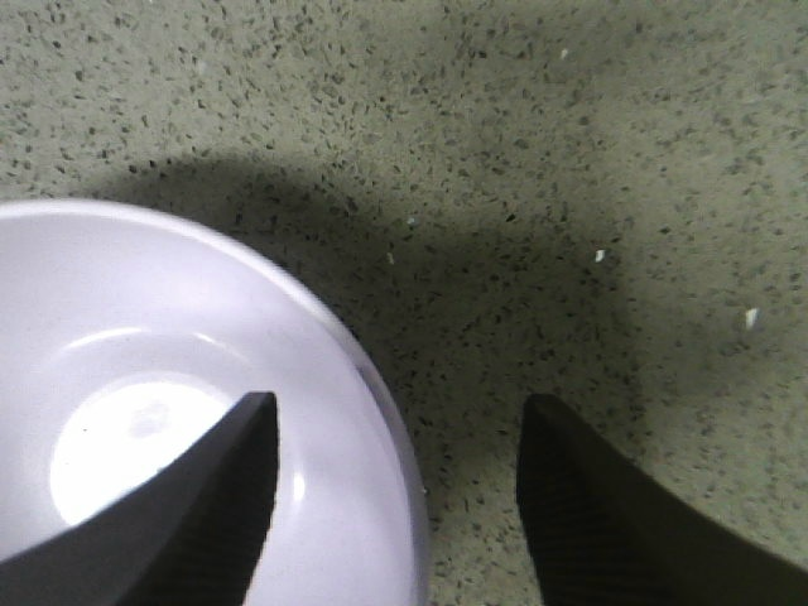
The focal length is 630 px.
- Figure out the distance from the fingertips to the bowl seen at (x=139, y=379). In cm, please. Answer in JSON.
- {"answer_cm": 8.1}
